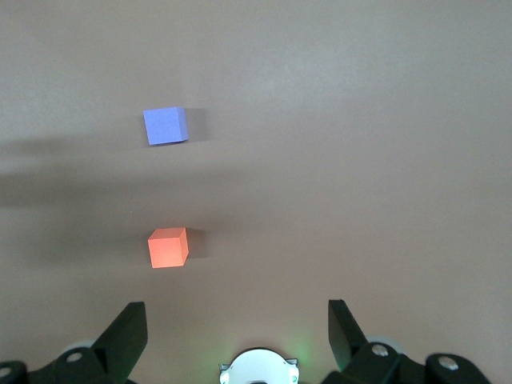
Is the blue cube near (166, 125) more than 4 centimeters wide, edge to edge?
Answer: yes
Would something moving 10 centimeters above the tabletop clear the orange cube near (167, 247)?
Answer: yes
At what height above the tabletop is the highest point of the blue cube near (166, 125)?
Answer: It reaches 6.1 centimeters.
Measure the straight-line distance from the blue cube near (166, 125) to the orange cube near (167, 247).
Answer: Roughly 23.2 centimeters.
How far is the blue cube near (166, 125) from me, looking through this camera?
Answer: The blue cube near (166, 125) sits about 54.1 centimeters away.
